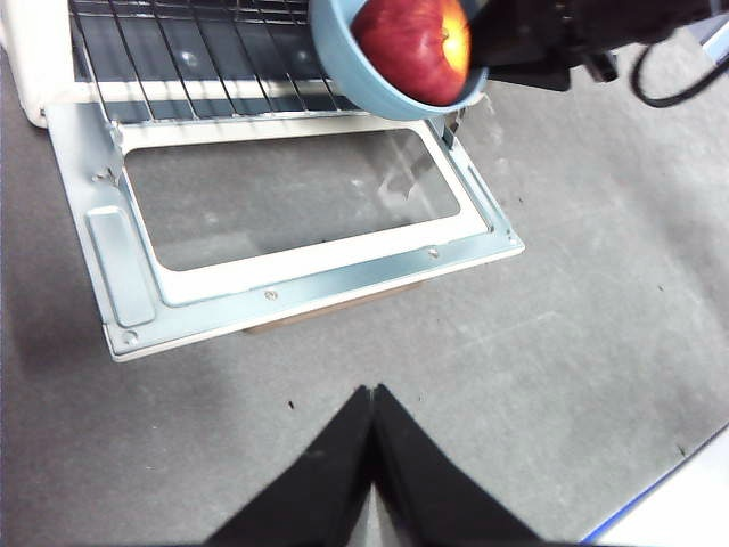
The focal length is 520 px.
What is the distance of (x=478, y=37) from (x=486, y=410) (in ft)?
0.845

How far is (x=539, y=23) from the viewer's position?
0.314m

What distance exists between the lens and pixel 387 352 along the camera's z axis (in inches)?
14.34

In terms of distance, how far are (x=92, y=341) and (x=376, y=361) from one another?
0.174 m

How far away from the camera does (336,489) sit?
0.260ft

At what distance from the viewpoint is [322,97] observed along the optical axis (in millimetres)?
406

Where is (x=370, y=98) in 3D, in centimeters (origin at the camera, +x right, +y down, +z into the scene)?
(-0.2, -11.3, 33.3)

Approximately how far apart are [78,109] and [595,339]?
42.6 cm

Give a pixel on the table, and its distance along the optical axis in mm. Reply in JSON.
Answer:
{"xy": [568, 285], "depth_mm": 476}

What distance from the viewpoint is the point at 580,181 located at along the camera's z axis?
1.851 ft

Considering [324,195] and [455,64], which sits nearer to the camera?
[455,64]

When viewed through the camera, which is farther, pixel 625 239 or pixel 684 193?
pixel 684 193

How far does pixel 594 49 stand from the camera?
0.311m

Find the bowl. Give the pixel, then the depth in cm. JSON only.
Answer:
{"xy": [342, 70], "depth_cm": 32.5}

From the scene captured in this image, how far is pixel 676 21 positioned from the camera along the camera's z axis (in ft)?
0.911

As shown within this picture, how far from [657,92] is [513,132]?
0.348 metres

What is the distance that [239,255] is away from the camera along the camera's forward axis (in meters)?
0.356

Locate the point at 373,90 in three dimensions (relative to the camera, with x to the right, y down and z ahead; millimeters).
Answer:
(0, -115, 324)

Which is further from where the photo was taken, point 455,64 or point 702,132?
point 702,132

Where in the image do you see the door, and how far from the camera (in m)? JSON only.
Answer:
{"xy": [285, 274], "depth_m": 0.314}
